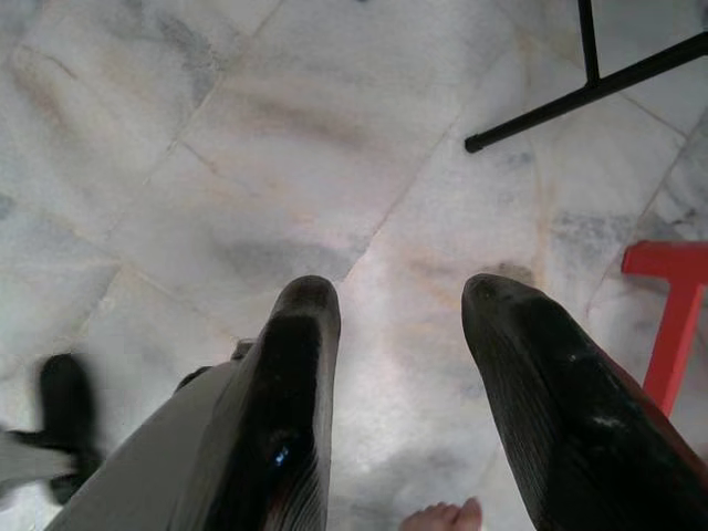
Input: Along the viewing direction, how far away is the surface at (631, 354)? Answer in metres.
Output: 0.670
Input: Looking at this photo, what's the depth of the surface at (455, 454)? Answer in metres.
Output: 0.648
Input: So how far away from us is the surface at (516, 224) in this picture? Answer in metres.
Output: 0.672
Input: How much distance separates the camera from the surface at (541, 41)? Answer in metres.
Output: 0.697
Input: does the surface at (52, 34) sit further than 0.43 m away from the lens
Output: yes
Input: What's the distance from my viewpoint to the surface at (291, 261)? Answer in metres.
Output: 0.650
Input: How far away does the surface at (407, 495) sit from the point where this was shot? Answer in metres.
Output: 0.640
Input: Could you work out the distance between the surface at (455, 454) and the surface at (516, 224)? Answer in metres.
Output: 0.351
